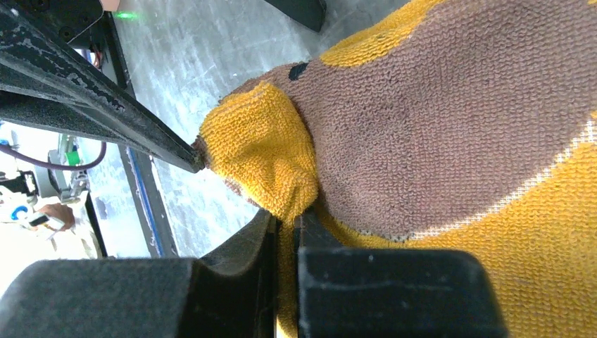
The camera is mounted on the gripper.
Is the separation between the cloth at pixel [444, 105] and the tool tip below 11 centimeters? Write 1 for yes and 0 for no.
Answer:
1
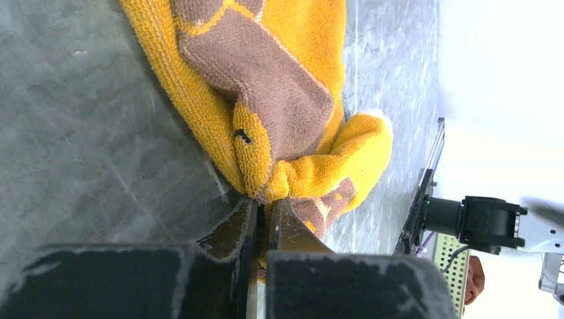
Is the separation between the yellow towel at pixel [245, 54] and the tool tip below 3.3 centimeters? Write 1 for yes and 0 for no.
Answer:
0
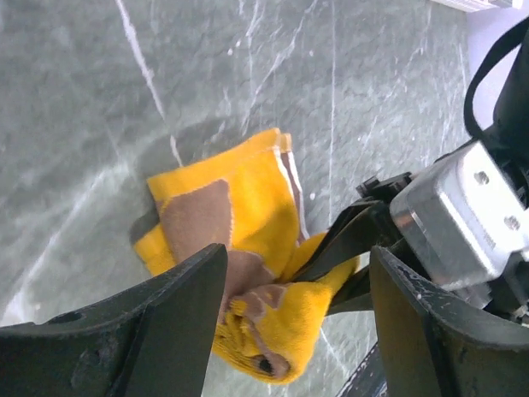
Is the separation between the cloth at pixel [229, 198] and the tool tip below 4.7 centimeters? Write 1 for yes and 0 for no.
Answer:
0
